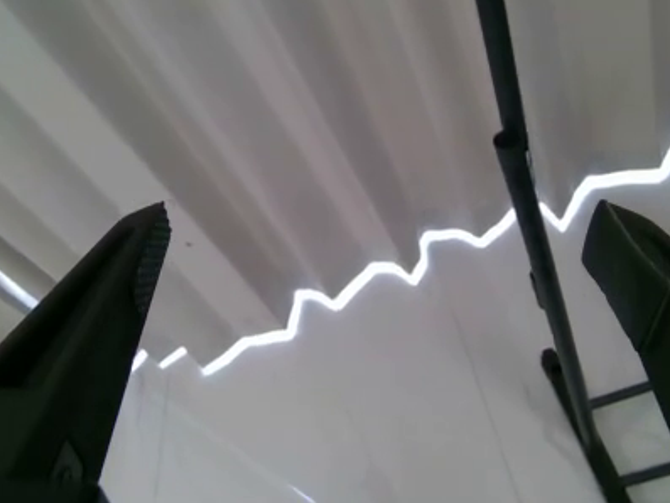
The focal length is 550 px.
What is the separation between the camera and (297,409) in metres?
1.274

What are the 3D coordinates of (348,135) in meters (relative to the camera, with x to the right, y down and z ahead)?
(0.030, -0.272, 1.289)

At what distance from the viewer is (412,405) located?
116.7 cm

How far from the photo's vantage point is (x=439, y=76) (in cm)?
122.8

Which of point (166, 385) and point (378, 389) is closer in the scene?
point (378, 389)

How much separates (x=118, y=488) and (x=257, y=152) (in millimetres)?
867

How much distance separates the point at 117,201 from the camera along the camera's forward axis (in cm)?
127.1

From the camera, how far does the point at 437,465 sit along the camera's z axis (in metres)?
1.071

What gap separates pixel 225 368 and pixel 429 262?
1.946 feet

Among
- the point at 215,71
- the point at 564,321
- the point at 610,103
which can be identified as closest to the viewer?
the point at 564,321

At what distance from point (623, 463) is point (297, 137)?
0.910 metres

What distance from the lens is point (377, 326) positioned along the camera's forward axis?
133.0cm

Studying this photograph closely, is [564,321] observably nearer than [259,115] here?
Yes

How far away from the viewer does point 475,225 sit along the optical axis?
141.3 cm

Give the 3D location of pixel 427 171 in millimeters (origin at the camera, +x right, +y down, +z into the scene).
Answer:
(241, -209, 1436)

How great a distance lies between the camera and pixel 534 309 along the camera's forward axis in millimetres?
1201

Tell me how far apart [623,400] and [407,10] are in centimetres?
85.4

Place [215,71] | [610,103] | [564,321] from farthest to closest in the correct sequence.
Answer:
[610,103]
[215,71]
[564,321]

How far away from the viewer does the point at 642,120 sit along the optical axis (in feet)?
4.488

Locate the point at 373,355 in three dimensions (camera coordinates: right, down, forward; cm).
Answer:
(8.9, 24.1, 128.3)

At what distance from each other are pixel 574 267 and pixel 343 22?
28.65 inches

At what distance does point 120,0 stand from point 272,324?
0.843 m

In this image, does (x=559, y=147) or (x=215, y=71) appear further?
(x=559, y=147)
